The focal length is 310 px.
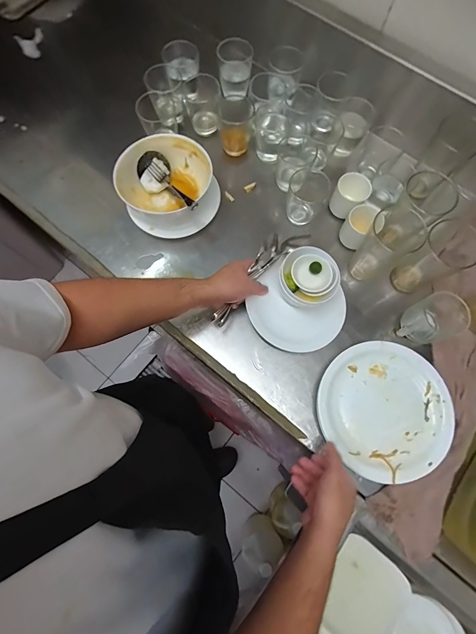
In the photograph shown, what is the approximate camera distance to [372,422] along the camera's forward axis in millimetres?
538

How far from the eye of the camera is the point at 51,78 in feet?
3.197

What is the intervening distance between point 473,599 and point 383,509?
188 mm

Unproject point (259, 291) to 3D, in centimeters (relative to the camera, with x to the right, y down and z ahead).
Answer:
(4.0, -4.7, 55.5)

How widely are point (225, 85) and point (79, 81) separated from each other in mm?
631

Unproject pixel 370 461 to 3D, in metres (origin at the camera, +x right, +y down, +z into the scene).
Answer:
(0.223, 0.243, 0.513)

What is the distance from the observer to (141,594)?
19.9cm

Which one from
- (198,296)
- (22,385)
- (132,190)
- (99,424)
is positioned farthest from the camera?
(132,190)

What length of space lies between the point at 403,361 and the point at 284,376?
217 mm

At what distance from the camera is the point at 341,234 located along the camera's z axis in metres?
0.626

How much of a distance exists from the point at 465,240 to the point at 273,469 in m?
1.100

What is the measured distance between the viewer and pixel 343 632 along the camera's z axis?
52.0cm

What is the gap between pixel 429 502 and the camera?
1.655ft

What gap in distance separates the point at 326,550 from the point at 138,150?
72.6 centimetres

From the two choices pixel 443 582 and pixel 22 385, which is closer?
pixel 22 385

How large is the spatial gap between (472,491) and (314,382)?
0.941ft

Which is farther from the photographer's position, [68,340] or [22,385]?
[68,340]

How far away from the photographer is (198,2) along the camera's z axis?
85.1cm

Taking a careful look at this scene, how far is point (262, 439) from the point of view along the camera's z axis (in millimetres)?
816

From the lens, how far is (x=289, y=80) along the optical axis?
689 millimetres

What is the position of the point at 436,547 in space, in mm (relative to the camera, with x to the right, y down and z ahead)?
(321, 372, 493)

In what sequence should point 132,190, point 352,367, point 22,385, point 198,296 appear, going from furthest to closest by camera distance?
point 132,190
point 352,367
point 198,296
point 22,385
